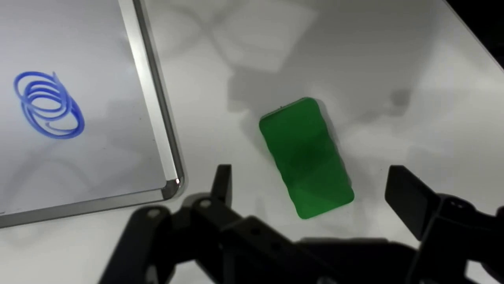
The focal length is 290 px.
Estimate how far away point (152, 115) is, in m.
0.27
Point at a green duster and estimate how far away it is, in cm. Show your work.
Location: (307, 158)
Edges: (286, 105), (332, 209)
Span in the image = √((332 − 286)² + (209 − 105)²) = 114 px
Real span ≈ 10.6 cm
Depth = focal length × real span / span in the image = 290 × 10.6 / 114 = 27.0 cm
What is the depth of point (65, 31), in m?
0.26
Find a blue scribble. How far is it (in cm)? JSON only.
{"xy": [50, 104], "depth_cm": 27.3}
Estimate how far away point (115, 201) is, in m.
0.29
